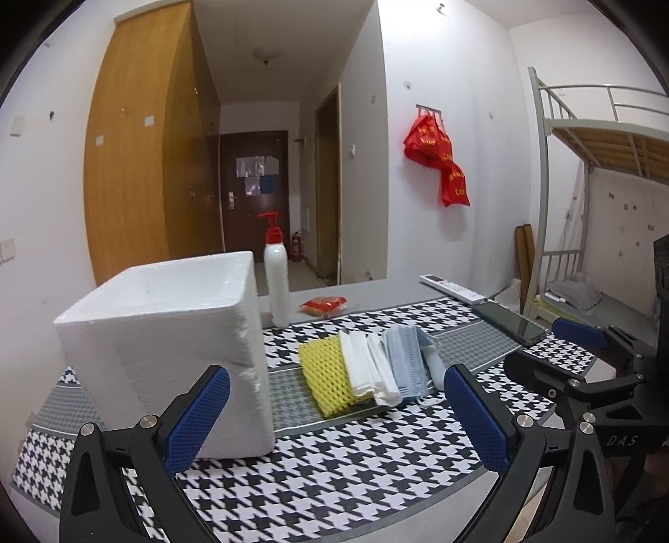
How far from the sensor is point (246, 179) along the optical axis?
3.393 metres

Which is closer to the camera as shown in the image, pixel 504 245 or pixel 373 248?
pixel 373 248

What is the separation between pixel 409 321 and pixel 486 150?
181.9 cm

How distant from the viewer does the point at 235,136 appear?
3.107 m

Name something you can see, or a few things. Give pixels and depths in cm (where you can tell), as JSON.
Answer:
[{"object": "blue face mask", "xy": [407, 359], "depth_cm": 28.2}, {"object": "white foam box", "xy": [167, 334], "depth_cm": 14.0}, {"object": "houndstooth cloth", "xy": [334, 450], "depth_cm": 21.4}, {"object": "yellow foam net", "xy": [328, 374]}]

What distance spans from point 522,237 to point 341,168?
1731mm

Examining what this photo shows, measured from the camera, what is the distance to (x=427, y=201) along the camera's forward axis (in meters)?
1.473

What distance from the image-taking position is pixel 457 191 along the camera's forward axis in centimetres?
141.7

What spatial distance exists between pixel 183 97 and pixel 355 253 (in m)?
1.799

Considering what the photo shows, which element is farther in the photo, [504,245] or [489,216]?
[504,245]

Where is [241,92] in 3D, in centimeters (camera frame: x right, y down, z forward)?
(-129.4, -270.3, 254.8)

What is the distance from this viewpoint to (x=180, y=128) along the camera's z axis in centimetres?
123.1

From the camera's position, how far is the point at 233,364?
0.533 ft

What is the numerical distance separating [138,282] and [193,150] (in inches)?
81.93

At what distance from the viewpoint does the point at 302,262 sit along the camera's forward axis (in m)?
3.786

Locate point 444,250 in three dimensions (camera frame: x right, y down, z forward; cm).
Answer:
(73.2, -27.1, 163.2)

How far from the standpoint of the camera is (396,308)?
0.518 meters

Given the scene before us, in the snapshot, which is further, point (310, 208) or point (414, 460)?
point (310, 208)
